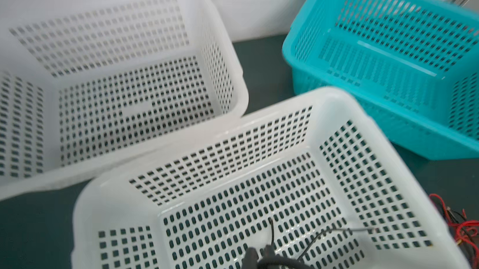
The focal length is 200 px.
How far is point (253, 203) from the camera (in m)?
0.305
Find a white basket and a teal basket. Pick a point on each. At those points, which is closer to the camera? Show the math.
White basket: at (303, 164), depth ≈ 33.2 cm
Teal basket: at (432, 66), depth ≈ 41.2 cm
Compare the depths: 33.2 < 41.2
Answer: white basket
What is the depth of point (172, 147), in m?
0.225
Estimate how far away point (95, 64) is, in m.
0.362
